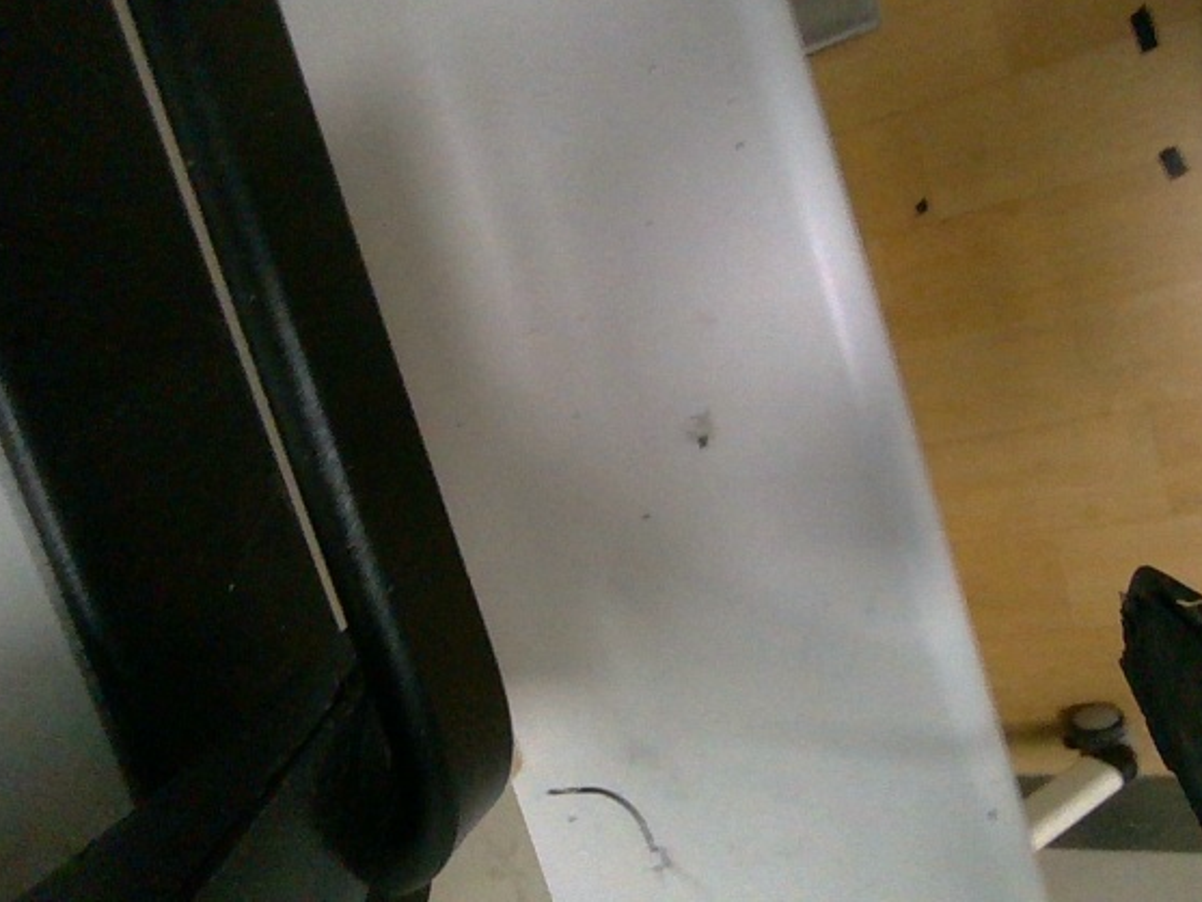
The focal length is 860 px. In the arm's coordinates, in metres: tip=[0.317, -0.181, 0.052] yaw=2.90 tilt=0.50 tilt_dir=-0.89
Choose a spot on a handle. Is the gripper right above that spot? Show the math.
Handle: at (395, 732)
Where the gripper would land: (1017, 245)
Error right in the picture ≈ -0.024 m
Error up in the picture ≈ -0.007 m
Picture right, in the arm's axes = (cos(yaw), sin(yaw)) = (cos(2.90), sin(2.90)) = (-0.971, 0.239)
Picture up, in the arm's axes = (-sin(yaw), cos(yaw)) = (-0.239, -0.971)
Move = error right * picture right + error up * picture up = -0.024 * (-0.971, 0.239) + (-0.007) * (-0.239, -0.971) = (0.025, 0.001) m
Target = tip + move = (0.317, -0.181) + (0.025, 0.001) = (0.342, -0.180) m
Length of the move = sqrt(0.025^2 + 0.001^2) = 0.025 m
Lined up (within 0.02 m)? 0.025 >= 0.02, so no
